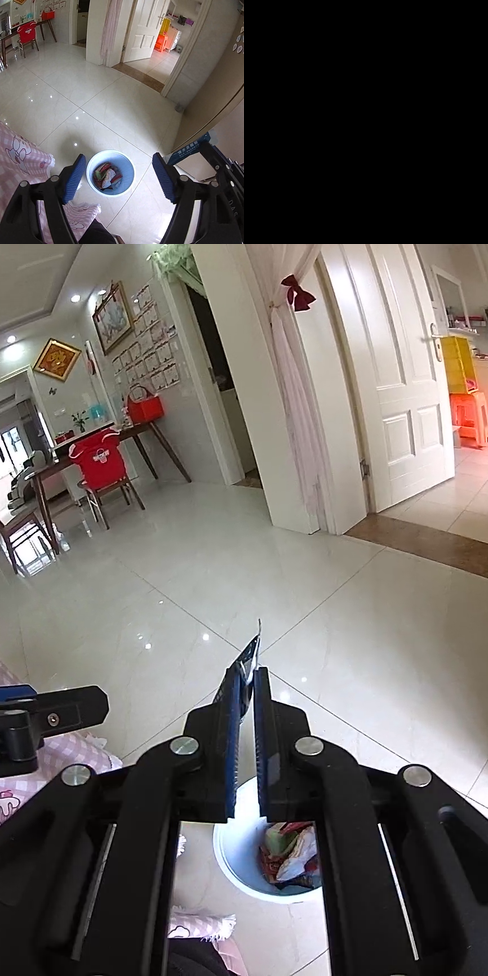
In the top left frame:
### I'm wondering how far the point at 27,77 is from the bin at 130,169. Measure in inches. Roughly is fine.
70 in

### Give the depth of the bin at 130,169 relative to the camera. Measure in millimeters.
584 mm

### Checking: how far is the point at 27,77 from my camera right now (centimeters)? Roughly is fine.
115 cm

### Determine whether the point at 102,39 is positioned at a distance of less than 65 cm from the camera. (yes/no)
no

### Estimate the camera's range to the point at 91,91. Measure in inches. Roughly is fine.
46 in

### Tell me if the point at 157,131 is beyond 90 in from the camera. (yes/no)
no

